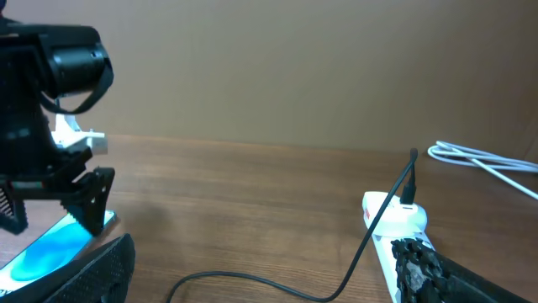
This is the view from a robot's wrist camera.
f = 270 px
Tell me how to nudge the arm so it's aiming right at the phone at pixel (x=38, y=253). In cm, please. left 26.7 cm, down 16.9 cm
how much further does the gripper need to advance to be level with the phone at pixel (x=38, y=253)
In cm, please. around 16.3 cm
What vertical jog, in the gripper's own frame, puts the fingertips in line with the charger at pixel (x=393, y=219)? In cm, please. down 13.8 cm
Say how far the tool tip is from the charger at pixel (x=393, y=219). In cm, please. around 28.0 cm
